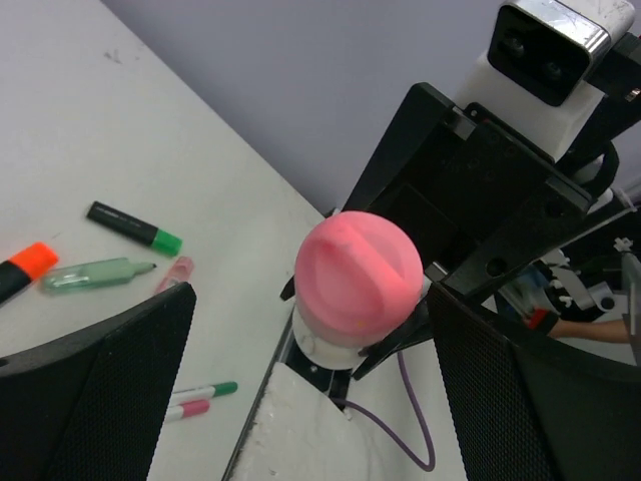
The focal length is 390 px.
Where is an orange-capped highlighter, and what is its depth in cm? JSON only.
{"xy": [27, 266], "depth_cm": 33.9}
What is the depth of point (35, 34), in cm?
50.7
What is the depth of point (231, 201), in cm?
60.6
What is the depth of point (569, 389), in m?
0.070
